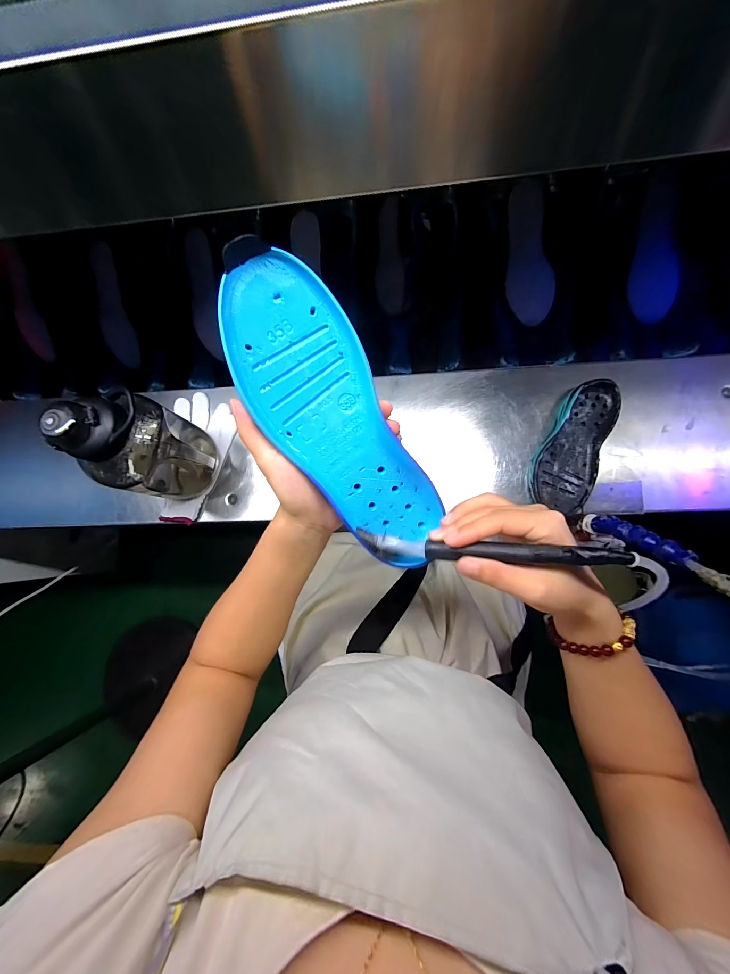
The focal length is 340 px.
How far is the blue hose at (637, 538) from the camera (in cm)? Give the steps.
Opposite edges: (590, 519), (696, 561)
True span parallel to the image plane ~ 14.3 cm
Span in the image = sqrt((696 - 590)**2 + (561 - 519)**2) = 114 px
Depth = focal length * true span / span in the image = 340 * 14.3 / 114 = 42.6 cm
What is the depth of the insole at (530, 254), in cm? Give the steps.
Opposite edges: (530, 179), (530, 326)
True span parallel to the image plane ~ 25.0 cm
Span in the image = 326 - 179 = 147 px
Depth = focal length * true span / span in the image = 340 * 25.0 / 147 = 57.8 cm
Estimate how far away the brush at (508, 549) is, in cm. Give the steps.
Opposite edges: (364, 547), (634, 561)
True span parallel to the image plane ~ 18.6 cm
Span in the image = sqrt((634 - 364)**2 + (561 - 547)**2) = 270 px
Depth = focal length * true span / span in the image = 340 * 18.6 / 270 = 23.4 cm
